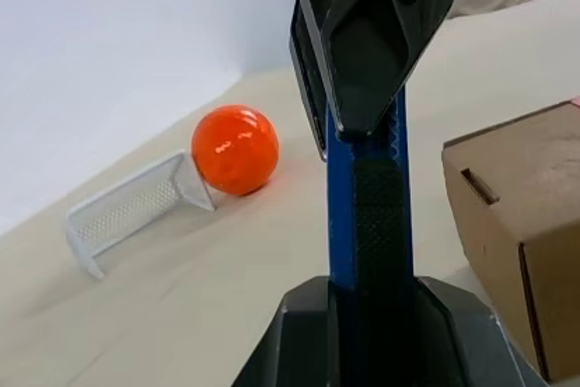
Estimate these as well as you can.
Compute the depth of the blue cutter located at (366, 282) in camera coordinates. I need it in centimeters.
The blue cutter located at (366, 282) sits about 8.5 centimeters away.

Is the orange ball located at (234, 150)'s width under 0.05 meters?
No

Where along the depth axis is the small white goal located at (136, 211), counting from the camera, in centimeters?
The camera is 43.4 centimeters from the small white goal located at (136, 211).

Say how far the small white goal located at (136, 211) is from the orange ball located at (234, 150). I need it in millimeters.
They're about 92 millimeters apart.

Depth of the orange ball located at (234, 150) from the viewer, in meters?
Somewhere near 0.421 meters.

